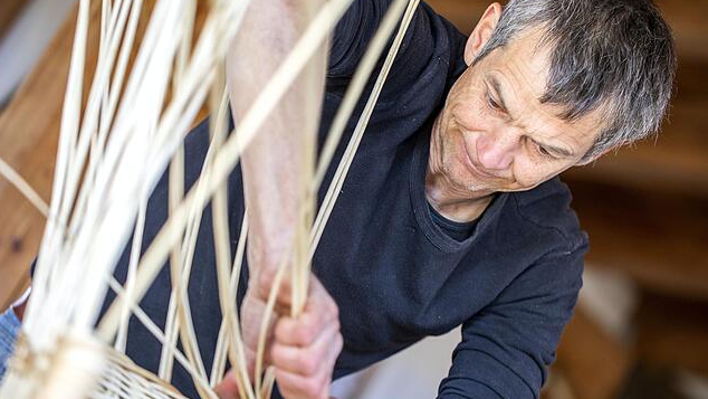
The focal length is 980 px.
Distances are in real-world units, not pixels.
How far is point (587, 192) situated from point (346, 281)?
2.69m

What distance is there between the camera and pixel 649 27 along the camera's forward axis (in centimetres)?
98

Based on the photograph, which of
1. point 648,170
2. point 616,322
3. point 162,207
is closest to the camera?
point 162,207

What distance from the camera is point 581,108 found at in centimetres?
97

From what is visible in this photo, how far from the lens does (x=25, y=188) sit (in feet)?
1.84

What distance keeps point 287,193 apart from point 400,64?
1.45 feet

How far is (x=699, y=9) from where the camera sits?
2.19 metres

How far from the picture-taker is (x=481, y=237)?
118 cm

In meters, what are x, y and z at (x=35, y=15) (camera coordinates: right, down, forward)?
(-0.97, -0.56, 2.99)

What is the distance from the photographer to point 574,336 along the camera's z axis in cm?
357

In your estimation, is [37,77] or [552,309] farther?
[37,77]

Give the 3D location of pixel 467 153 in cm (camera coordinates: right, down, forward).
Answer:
(12, -5, 102)

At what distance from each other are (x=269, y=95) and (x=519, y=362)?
719 mm

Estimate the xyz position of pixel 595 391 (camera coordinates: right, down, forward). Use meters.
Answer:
(0.88, 0.70, 3.57)

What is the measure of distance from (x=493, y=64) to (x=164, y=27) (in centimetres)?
52

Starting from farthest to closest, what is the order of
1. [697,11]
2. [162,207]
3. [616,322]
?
[616,322], [697,11], [162,207]

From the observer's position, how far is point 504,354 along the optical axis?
1105 mm

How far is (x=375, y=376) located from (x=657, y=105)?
156cm

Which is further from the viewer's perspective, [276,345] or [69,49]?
[69,49]

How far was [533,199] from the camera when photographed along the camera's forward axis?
122 cm

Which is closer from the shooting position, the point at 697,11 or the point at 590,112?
the point at 590,112

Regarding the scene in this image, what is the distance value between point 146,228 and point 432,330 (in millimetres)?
369

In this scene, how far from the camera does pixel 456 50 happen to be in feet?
3.75
